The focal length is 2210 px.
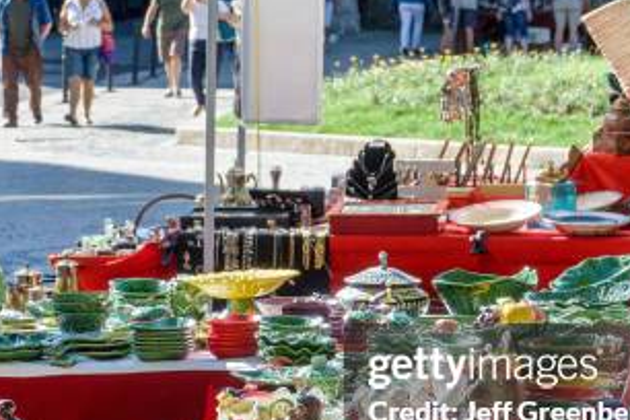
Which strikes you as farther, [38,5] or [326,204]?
[38,5]

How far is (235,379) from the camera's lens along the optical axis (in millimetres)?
6091

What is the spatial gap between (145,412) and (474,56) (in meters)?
18.8

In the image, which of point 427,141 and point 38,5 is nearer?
point 427,141

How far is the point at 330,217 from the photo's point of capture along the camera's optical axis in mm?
8783

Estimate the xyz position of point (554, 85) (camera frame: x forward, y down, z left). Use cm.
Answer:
(2119, -119, -229)

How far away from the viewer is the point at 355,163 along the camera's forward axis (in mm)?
9800

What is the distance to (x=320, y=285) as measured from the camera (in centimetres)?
858

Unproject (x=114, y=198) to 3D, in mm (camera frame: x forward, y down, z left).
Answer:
(16895, -87, 1539)

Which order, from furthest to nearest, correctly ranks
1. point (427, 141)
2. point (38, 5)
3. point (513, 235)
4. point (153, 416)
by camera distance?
point (38, 5) > point (427, 141) > point (513, 235) > point (153, 416)

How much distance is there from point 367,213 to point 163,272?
852 mm

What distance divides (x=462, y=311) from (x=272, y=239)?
1.82 m

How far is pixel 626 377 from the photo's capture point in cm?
438

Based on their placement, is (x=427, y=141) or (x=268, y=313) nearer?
(x=268, y=313)

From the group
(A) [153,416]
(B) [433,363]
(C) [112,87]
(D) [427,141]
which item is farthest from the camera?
(C) [112,87]

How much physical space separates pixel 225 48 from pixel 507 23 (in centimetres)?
700

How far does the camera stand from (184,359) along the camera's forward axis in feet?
20.6

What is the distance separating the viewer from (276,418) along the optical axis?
16.5ft

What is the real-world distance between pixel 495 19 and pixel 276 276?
28.9 m

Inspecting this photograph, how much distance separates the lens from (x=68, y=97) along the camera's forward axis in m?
23.4

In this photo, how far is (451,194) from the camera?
32.4ft

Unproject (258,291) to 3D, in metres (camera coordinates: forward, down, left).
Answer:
(6.81, 0.25, 0.17)

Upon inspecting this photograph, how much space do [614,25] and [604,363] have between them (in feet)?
23.7
